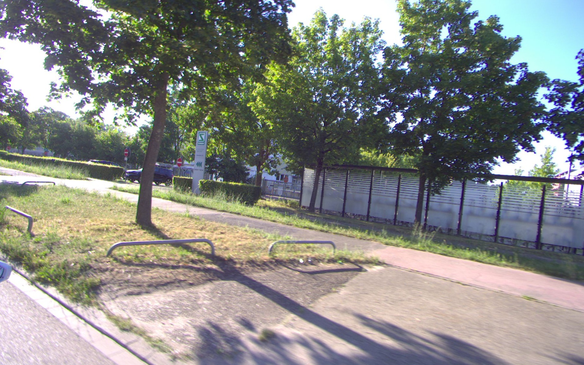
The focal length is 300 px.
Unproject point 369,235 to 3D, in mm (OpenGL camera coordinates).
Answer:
(2460, -1407, -9685)

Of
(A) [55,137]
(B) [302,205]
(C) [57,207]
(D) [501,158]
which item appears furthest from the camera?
(A) [55,137]

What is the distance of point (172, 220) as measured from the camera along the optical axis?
891 centimetres

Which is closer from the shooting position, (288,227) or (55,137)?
(288,227)

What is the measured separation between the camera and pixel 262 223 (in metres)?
10.2

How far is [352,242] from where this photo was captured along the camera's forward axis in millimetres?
8481

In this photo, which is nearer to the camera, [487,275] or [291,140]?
[487,275]

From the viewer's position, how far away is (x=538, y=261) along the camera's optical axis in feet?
26.8

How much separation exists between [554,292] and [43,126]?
313 feet

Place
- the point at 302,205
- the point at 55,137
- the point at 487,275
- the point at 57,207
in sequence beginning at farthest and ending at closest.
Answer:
the point at 55,137, the point at 302,205, the point at 57,207, the point at 487,275

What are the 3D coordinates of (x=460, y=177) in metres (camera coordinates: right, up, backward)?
(6.31, 0.48, -11.30)

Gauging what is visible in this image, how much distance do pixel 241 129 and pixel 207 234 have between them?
14.1m

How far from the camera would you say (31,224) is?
216 inches

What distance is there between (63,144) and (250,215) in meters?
77.8

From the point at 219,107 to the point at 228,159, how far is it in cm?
2958

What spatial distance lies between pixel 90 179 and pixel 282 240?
69.6 feet

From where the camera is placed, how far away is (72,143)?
62501 mm

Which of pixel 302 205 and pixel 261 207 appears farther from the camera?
pixel 302 205

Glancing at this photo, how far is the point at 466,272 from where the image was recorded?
6.41 metres

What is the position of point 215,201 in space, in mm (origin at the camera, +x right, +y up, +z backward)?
(-3905, -539, -15065)

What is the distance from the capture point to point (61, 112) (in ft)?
246

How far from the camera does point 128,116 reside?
722cm

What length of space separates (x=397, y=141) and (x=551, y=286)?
25.8 feet
